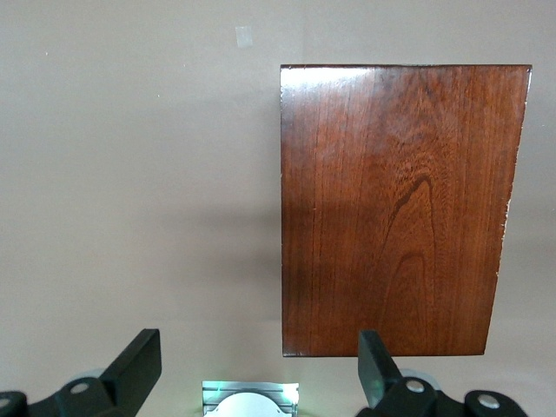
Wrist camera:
Query: Which is at less depth: the surface at (506,68) or the surface at (286,401)?
Result: the surface at (506,68)
Query: Depth estimate for the surface at (470,41), please. Use cm. Roughly is fine.
Result: roughly 52 centimetres
Query: depth from camera for the surface at (186,381)
Use cm. Roughly is fine.
Result: roughly 68 centimetres
Query: What's the depth of the surface at (151,139) in this frame in cm? Roughly is fine.
Result: roughly 57 centimetres
